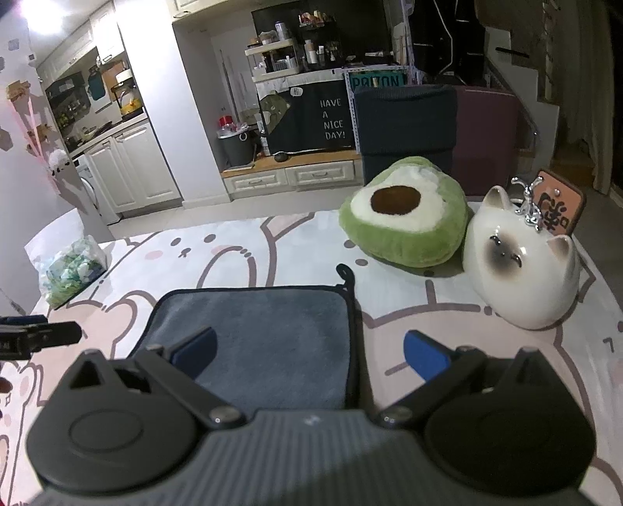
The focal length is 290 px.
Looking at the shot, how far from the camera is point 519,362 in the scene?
0.069m

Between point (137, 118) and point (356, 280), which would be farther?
point (137, 118)

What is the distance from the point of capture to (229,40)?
168.0 cm

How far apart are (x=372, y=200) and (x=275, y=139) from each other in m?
1.799

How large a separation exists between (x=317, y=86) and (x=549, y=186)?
1.756m

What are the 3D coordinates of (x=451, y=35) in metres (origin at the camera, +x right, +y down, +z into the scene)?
(0.812, -1.318, 1.126)

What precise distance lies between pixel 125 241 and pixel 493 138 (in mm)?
1862

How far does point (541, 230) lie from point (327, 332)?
26.6 cm

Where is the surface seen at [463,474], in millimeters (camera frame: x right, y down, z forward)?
(26, 37, 35)

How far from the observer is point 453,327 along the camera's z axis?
0.299 meters

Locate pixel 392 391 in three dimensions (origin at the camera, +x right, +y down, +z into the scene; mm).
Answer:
(82, 127, 262)

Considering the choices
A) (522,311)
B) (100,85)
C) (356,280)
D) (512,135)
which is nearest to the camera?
(522,311)

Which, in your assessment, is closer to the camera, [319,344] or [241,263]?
[319,344]

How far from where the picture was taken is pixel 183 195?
2.215 meters

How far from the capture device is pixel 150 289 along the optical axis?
17.61 inches

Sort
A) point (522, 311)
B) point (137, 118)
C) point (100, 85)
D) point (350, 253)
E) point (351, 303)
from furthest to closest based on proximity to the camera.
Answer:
point (100, 85) > point (137, 118) > point (350, 253) > point (351, 303) > point (522, 311)

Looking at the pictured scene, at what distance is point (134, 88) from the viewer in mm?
1769

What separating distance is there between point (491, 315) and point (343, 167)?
1.783 meters

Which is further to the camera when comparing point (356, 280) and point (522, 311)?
point (356, 280)

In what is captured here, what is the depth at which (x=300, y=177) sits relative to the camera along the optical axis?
201.8cm

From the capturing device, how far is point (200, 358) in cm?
11.0

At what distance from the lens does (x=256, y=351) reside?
1.031 feet

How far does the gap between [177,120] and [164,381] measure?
219.4cm
